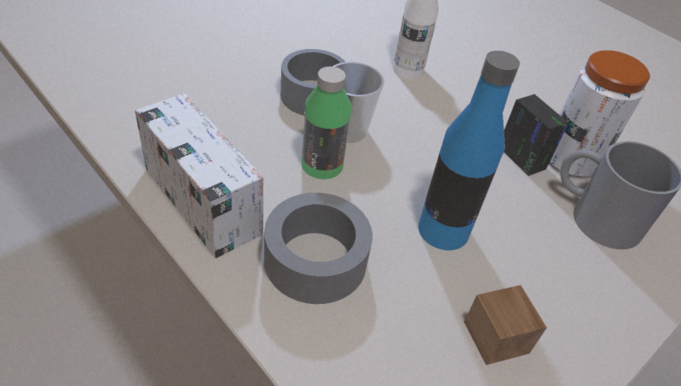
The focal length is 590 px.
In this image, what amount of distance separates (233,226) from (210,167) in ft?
0.21

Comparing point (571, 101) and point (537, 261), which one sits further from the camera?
point (571, 101)

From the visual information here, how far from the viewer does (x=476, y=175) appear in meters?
0.57

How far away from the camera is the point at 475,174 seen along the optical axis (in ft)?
1.88

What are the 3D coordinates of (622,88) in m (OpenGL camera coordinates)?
(0.320, 0.119, -0.664)

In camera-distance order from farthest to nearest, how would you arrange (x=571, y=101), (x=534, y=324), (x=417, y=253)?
(x=571, y=101) → (x=417, y=253) → (x=534, y=324)

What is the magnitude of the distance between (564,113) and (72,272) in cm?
115.3

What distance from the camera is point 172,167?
1.999 ft

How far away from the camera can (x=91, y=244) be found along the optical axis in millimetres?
1440

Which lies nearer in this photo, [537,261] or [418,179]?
[537,261]

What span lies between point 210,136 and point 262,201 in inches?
3.51

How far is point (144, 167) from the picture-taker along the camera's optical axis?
0.70m

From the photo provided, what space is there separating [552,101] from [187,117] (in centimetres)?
54.5

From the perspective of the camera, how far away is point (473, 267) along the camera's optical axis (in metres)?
0.65

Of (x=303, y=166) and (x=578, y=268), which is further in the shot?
(x=303, y=166)

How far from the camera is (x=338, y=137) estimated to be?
0.68m

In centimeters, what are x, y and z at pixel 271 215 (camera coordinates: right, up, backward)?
(-7.2, -2.3, -60.6)

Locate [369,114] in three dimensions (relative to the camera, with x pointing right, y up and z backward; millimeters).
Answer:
(37, 99, -739)

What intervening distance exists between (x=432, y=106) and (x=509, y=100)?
0.404 feet

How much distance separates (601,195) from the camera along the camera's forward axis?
65.8cm

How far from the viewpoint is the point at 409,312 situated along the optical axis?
597 millimetres

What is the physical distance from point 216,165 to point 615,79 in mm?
454

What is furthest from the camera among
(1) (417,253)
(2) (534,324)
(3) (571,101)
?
(3) (571,101)
